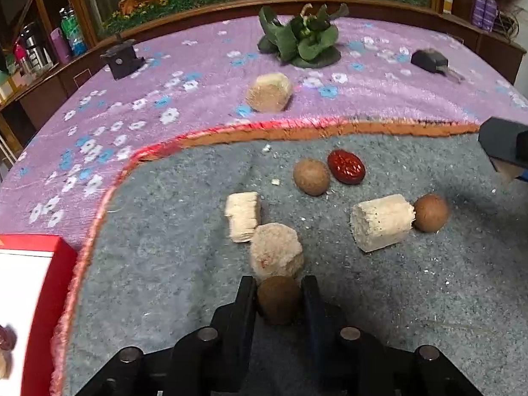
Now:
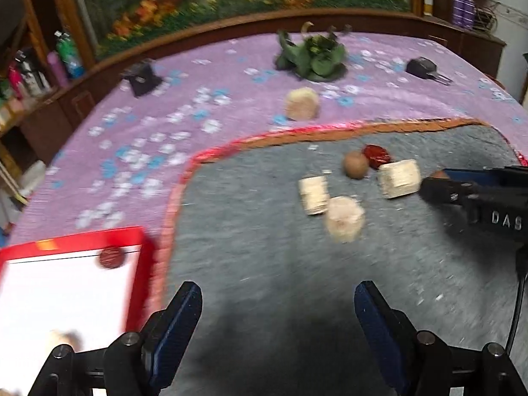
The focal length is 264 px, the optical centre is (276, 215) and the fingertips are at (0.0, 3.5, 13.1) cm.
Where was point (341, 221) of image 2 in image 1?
[267, 261]
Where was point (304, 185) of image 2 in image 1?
[230, 204]
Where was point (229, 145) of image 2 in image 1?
[172, 140]
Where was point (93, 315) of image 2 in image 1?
[22, 318]
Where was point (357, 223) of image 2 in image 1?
[289, 266]
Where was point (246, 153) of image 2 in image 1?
[186, 152]
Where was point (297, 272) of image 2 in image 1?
[203, 319]
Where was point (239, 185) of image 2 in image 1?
[169, 192]
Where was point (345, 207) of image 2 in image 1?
[276, 241]
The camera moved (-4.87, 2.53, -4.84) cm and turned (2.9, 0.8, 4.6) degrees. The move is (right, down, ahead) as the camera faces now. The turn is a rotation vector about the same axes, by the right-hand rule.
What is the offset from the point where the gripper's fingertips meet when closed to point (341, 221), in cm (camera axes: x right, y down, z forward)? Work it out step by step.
Same point in image 1: (267, 261)
Lens distortion: small
Corrected for the turn = (267, 261) rotated by (-2.9, -0.8, -4.6) degrees = (267, 276)
Parallax in x = 267 − 341 = -74 px
Pixels from centre = 267 − 276 = -9 px
Depth = (focal length × move right − pixels from centre × move ahead) ÷ parallax = (264 × (-4.87) − (-9) × (-4.84)) ÷ (-74) = (-1285.68 − 43.56) ÷ (-74) = -1329.24 ÷ (-74) = 18.0 cm
Right of the camera = (x − centre x) × depth ÷ focal length = (341 − 276) × 18.0 ÷ 264 = 4.4 cm
Down from the camera = (y − centre y) × depth ÷ focal length = (221 − 215) × 18.0 ÷ 264 = 0.4 cm
From the fingertips = (right, down, depth) − fingertips = (4.4, 0.4, 18.0) − (0.0, 3.5, 13.1) = (4.4, -3.1, 4.9) cm
Is that point where the fingertips would close? no
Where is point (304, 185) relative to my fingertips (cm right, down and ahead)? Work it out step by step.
Same point in image 1: (230, 204)
Lens distortion: small
Corrected for the turn = (230, 204) rotated by (-2.9, -0.8, -4.6) degrees = (226, 221)
Parallax in x = 226 − 304 = -78 px
Pixels from centre = 226 − 276 = -50 px
Depth = (focal length × move right − pixels from centre × move ahead) ÷ parallax = (264 × (-4.87) − (-50) × (-4.84)) ÷ (-78) = (-1285.68 − 242) ÷ (-78) = -1527.68 ÷ (-78) = 19.6 cm
Right of the camera = (x − centre x) × depth ÷ focal length = (304 − 276) × 19.6 ÷ 264 = 2.1 cm
Down from the camera = (y − centre y) × depth ÷ focal length = (185 − 215) × 19.6 ÷ 264 = -2.2 cm
From the fingertips = (right, down, depth) − fingertips = (2.1, -2.2, 19.6) − (0.0, 3.5, 13.1) = (2.1, -5.7, 6.5) cm
Is that point where the fingertips would close? no
